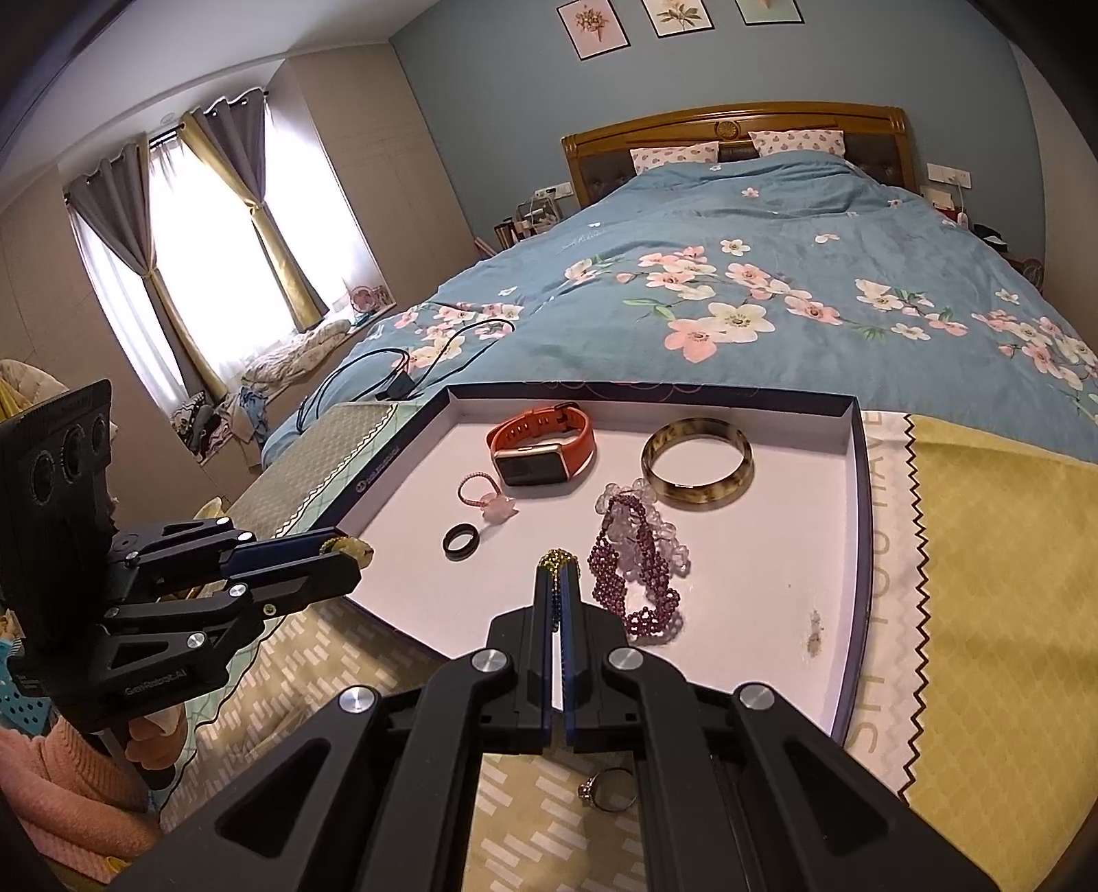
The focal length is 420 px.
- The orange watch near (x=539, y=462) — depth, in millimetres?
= 242
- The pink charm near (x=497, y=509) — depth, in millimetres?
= 244
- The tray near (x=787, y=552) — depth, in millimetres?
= 168
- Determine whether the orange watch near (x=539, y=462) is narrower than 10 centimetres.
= Yes.
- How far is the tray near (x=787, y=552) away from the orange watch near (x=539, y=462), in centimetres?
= 14.2
